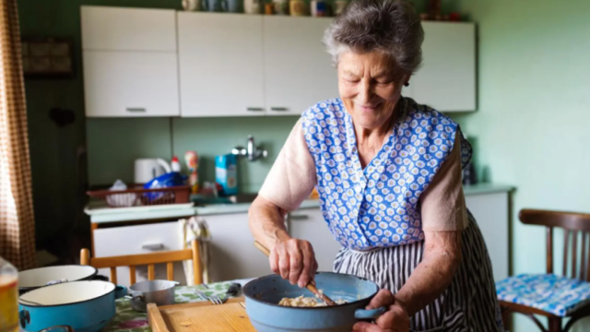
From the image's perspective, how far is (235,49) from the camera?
10.2 ft

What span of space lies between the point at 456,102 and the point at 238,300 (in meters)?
2.62

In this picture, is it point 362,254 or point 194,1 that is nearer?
point 362,254

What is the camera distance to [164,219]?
9.36 feet

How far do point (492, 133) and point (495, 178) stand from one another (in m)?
0.29

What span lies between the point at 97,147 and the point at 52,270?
191 cm

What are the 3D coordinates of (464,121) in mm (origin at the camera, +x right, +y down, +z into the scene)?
(1176, -311, 3801)

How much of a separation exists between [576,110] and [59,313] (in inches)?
106

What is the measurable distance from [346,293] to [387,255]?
21cm

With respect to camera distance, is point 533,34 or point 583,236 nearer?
point 583,236

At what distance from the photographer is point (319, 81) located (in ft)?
10.9

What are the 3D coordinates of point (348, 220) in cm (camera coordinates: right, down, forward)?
(13, 13, 132)

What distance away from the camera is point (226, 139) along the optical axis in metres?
3.47

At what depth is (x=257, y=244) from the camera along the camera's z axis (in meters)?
1.22

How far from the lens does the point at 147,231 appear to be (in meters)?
2.71

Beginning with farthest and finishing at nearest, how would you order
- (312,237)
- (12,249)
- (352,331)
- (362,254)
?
(312,237) → (12,249) → (362,254) → (352,331)

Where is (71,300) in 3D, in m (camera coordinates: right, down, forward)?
(-0.52, 0.31, 1.26)

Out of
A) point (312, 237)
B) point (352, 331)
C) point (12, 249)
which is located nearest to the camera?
point (352, 331)

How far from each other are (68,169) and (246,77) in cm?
116

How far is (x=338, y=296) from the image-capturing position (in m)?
1.19

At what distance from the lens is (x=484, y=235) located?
3291mm

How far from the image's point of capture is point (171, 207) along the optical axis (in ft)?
9.22
